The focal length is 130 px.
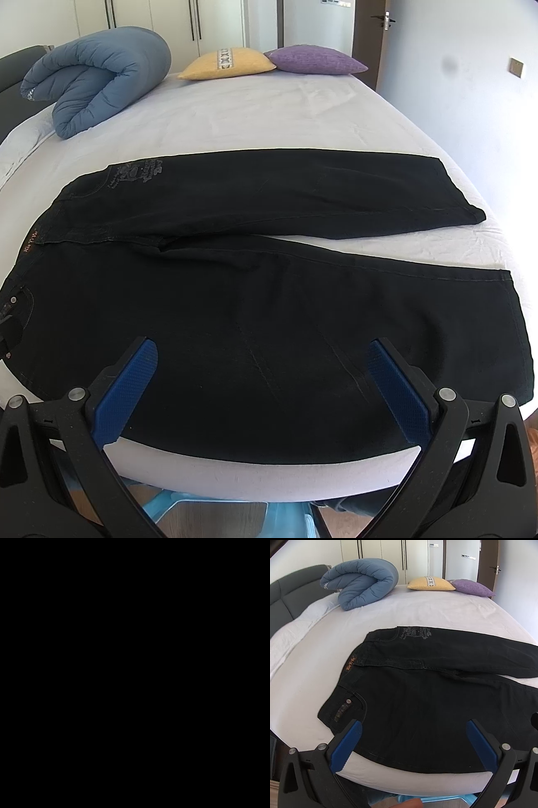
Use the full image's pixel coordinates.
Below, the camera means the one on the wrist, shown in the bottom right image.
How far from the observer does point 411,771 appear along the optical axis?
161 millimetres

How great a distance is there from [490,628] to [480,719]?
1.443 ft

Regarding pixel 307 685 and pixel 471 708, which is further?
pixel 307 685

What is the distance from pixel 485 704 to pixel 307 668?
1.886 feet

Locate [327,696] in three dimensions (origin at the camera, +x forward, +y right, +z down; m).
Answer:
(0.289, -0.205, 0.058)

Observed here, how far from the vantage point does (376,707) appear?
0.808 feet

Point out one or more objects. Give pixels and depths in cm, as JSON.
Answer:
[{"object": "wide bed", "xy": [424, 609], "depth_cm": 58.7}, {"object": "rolled blue duvet", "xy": [364, 583], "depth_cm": 74.9}, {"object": "purple cushion", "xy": [471, 587], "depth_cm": 85.6}, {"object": "yellow cushion", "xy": [431, 583], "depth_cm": 93.8}]

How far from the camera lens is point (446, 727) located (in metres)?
0.204

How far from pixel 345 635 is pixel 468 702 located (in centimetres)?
52.8

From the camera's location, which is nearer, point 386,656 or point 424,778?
point 424,778

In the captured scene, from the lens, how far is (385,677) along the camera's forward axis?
0.296m

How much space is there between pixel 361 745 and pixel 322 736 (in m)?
0.105

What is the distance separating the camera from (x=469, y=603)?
66.3cm

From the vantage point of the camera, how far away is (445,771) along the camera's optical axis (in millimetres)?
152

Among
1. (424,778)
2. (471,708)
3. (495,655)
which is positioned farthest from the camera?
(495,655)

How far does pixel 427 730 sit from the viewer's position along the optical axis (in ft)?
0.671

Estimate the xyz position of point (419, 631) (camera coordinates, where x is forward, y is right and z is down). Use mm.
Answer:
(415, 52, -145)

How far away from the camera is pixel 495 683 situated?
24.1 cm
